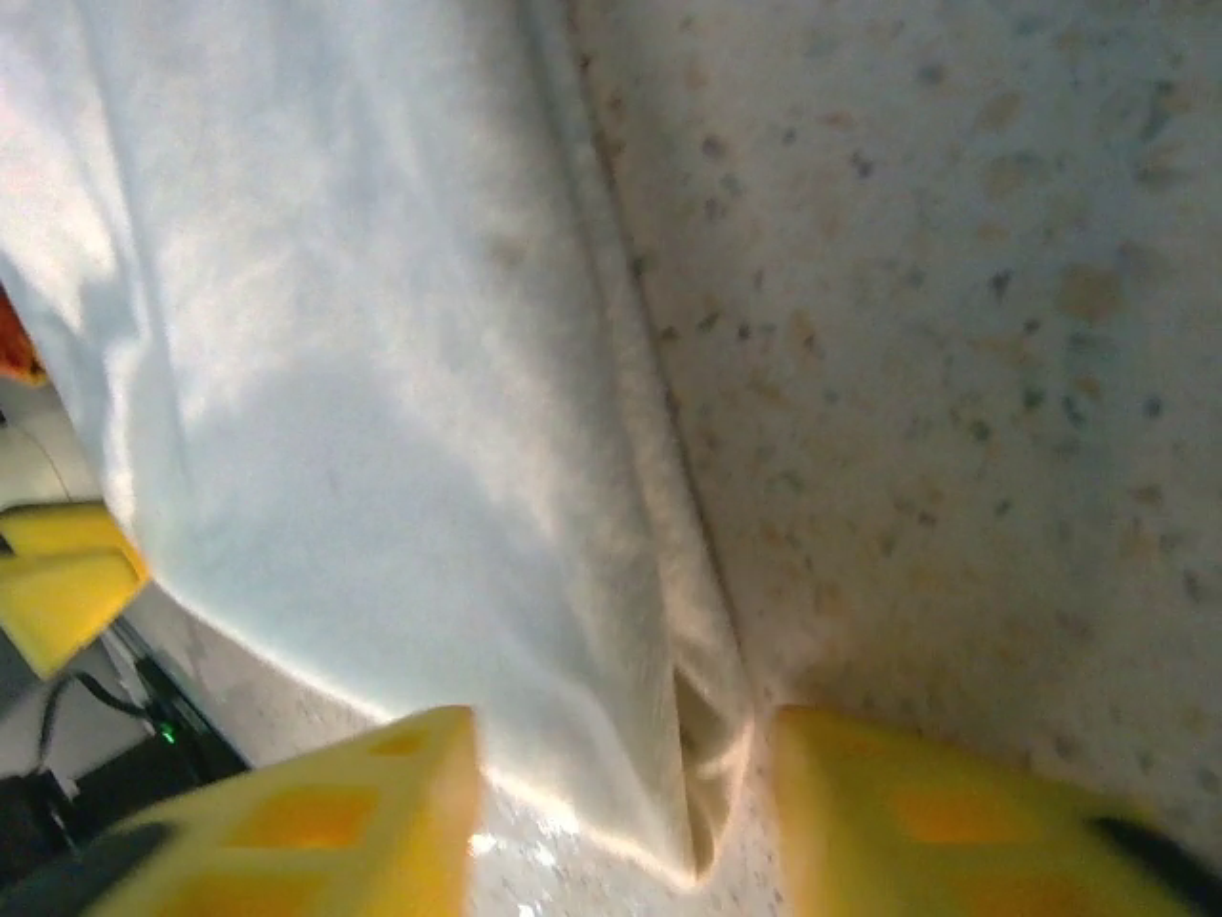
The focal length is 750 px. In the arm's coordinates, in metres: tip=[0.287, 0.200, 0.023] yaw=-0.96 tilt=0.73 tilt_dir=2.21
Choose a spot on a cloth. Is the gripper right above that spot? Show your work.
Cloth: pixel (312, 253)
Where the gripper would land: (649, 721)
Error right in the image ≈ -0.071 m
Error up in the image ≈ 0.050 m
Image right, in the arm's axes = (cos(yaw), sin(yaw)) = (cos(-0.96), sin(-0.96)) = (0.574, -0.819)
Image up, in the arm's axes = (-sin(yaw), cos(yaw)) = (0.819, 0.574)
Move = error right × image right + error up × image up = -0.071 × (0.574, -0.819) + 0.050 × (0.819, 0.574) = (0.000, 0.087) m
Goal = tip + move = (0.287, 0.200) + (0.000, 0.087) = (0.287, 0.287) m
Length of the move = √(0.000² + 0.087²) = 0.087 m
Lined up (within 0.02 m)? 0.087 ≥ 0.02, so no
